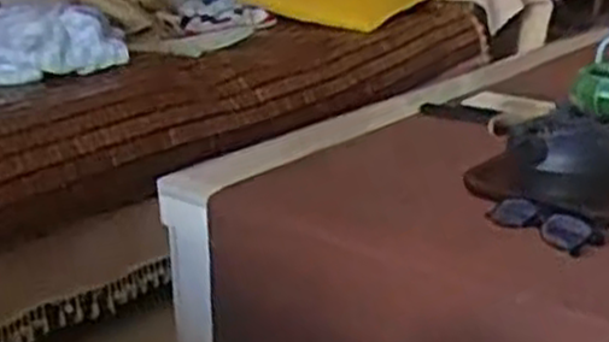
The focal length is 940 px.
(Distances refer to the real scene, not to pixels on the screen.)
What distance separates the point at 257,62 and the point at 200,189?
0.695 m

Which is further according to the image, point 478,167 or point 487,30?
point 487,30

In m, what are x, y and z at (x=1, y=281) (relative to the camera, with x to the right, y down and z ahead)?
(-0.428, 0.156, 1.351)

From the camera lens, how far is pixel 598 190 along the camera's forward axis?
0.972 m

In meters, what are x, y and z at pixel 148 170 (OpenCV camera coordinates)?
(-0.243, -0.001, 1.488)

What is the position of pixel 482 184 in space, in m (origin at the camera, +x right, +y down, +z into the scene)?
(0.193, 0.015, 1.016)

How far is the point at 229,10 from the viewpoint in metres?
2.107

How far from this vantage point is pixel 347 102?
5.835 feet

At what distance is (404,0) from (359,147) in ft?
3.466

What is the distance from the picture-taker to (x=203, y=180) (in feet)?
3.732

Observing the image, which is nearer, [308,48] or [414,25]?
[308,48]

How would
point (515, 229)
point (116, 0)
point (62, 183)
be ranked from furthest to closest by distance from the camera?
point (116, 0) → point (62, 183) → point (515, 229)

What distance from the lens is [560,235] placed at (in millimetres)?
909

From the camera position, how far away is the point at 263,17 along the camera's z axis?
83.51 inches

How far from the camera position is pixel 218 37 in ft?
6.695

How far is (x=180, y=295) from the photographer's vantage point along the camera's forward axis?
1150 mm

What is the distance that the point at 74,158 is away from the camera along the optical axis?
1.382 m

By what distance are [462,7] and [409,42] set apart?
0.735ft

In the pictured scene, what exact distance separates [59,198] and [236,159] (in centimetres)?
32.6

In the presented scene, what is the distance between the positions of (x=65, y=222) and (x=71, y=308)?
6.56 inches

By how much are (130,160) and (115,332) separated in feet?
1.007

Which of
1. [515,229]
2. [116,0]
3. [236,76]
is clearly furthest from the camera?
[116,0]

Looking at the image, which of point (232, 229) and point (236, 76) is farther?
point (236, 76)
